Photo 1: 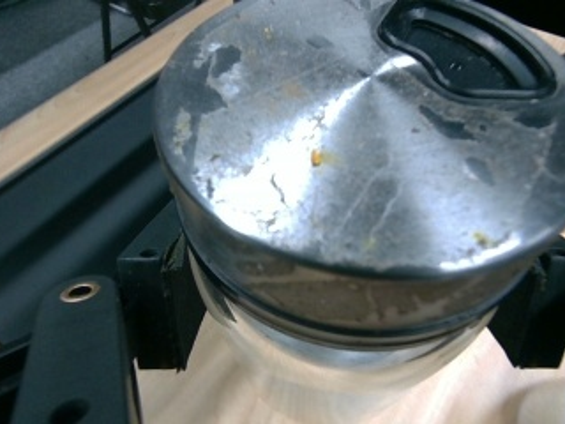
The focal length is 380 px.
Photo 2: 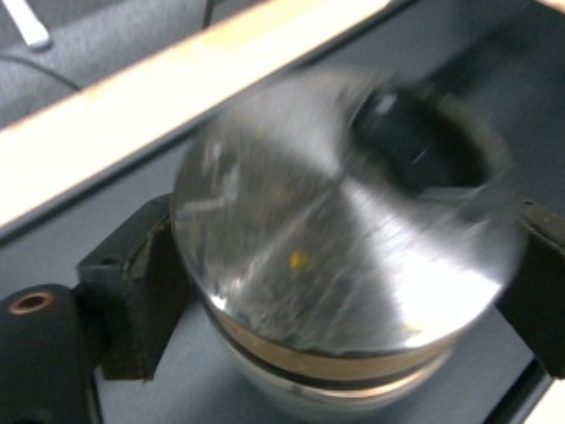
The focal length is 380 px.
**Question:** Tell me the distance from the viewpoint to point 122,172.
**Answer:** Approximately 23.7 cm.

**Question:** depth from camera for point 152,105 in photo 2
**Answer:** Approximately 26.7 cm.

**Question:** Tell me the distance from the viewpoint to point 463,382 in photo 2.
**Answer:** Approximately 16.9 cm.

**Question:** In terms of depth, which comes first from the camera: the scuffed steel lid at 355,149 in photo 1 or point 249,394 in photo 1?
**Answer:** The scuffed steel lid at 355,149 in photo 1.

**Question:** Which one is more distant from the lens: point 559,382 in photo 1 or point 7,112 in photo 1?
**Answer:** Point 7,112 in photo 1.

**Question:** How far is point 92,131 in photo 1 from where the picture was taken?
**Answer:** Approximately 40.6 cm.

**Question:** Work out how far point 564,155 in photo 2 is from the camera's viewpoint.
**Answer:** Approximately 22.6 cm.

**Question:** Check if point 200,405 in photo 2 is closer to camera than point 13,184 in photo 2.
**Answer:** Yes.

